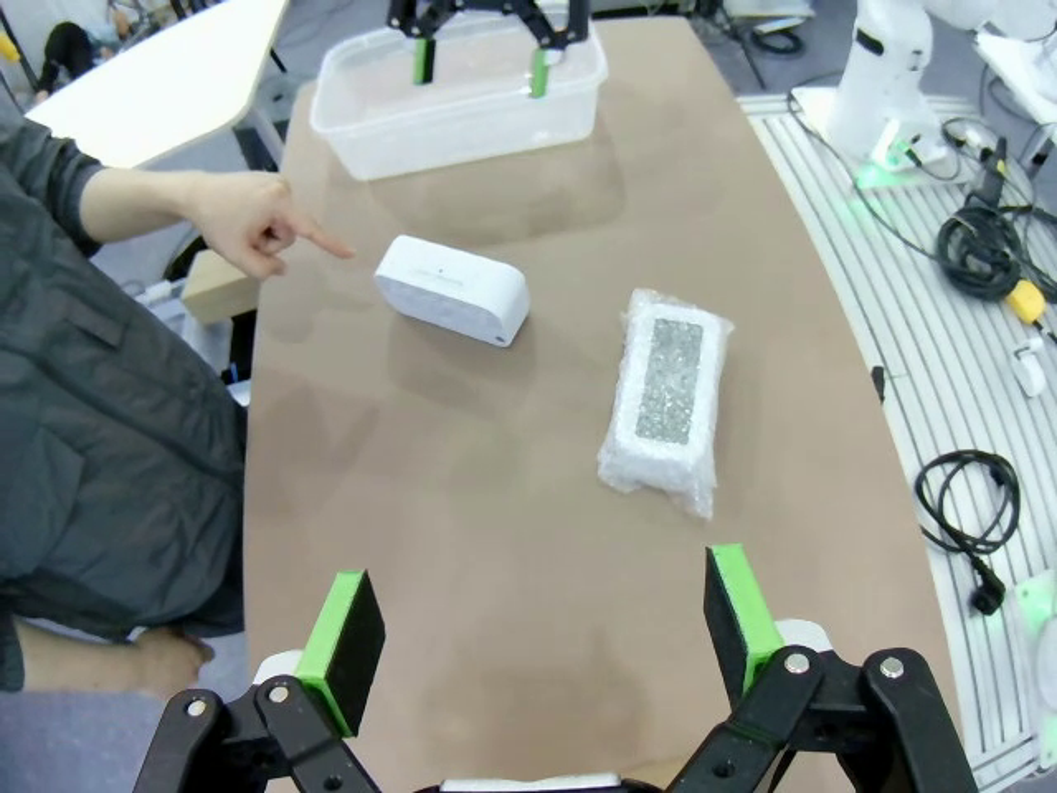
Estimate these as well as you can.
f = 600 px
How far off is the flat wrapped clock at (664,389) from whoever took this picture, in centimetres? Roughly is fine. about 46 cm
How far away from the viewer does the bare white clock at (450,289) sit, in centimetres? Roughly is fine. about 50 cm
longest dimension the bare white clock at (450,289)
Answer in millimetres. about 141 mm
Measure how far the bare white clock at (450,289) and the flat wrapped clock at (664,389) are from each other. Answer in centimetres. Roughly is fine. about 20 cm
